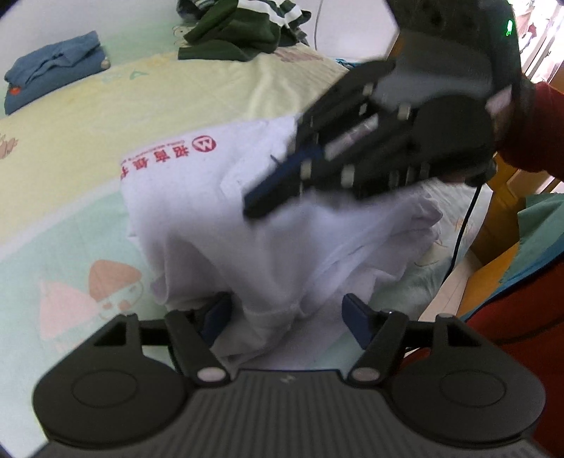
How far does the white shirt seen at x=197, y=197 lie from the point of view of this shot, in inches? about 6.5 in
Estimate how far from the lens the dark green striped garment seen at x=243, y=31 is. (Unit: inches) about 15.6 in
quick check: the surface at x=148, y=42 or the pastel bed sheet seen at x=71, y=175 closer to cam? the pastel bed sheet seen at x=71, y=175
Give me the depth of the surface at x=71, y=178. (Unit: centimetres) about 19.3 cm
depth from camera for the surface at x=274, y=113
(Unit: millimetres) about 318 mm
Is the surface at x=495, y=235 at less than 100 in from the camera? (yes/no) yes
